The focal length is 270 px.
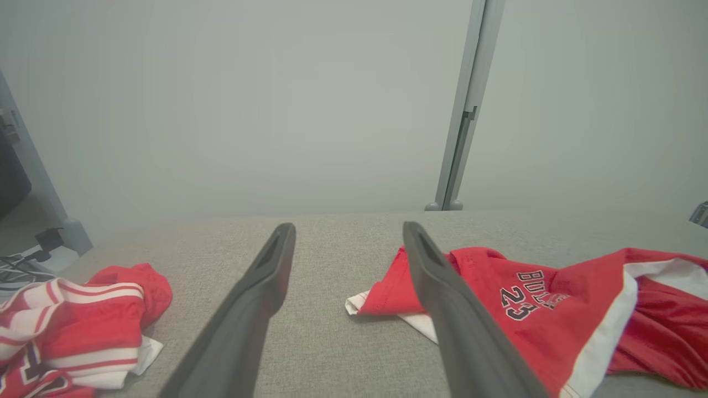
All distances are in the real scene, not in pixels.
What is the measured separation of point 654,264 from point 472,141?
0.541 metres

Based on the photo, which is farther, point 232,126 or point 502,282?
point 232,126

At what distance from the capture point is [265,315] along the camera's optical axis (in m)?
0.074

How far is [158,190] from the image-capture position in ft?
2.151

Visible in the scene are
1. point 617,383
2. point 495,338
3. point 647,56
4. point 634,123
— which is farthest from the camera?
point 634,123

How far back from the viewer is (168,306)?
267mm

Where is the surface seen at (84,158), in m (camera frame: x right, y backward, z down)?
(-0.613, -0.592, -0.121)

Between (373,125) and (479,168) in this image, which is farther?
(479,168)

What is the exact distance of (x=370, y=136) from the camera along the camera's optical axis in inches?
26.16

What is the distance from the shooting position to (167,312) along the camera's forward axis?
0.859ft

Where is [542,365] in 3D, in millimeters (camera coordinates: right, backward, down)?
(145, -202, 118)

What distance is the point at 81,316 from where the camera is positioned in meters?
0.211

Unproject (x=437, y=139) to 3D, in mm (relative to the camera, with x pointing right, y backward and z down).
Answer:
(214, -693, -185)

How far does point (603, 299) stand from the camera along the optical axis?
8.41 inches

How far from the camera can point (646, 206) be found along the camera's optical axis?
87.1 centimetres

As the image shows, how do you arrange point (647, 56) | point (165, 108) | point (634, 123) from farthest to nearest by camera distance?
point (634, 123), point (647, 56), point (165, 108)

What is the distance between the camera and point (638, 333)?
0.708 feet

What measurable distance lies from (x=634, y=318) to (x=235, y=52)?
0.713m

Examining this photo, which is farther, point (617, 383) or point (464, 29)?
point (464, 29)

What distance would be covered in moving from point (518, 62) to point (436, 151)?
0.273m

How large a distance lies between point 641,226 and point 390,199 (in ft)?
1.662

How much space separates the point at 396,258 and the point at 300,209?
45.3 centimetres

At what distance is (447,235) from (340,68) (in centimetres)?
42.8
